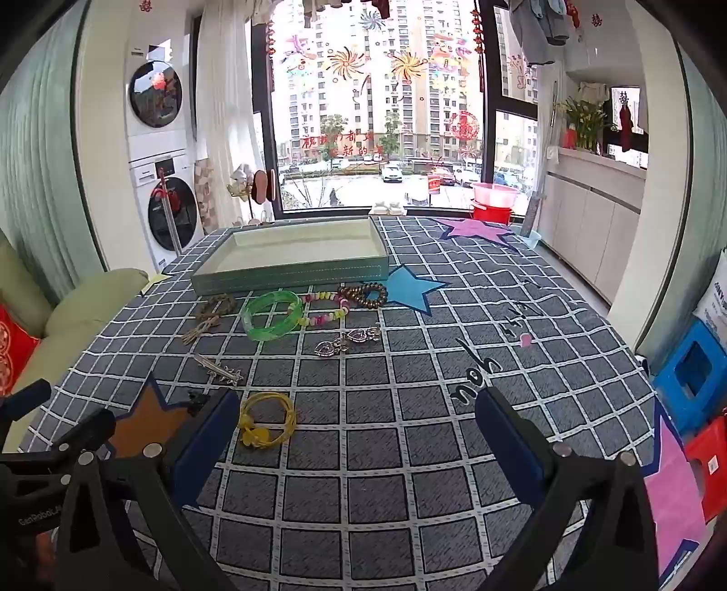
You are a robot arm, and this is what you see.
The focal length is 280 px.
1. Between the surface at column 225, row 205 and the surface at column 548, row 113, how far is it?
2.63 metres
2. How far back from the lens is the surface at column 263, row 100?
1.63 metres
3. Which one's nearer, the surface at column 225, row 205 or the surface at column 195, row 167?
The surface at column 195, row 167
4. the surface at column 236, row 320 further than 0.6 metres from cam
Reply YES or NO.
NO
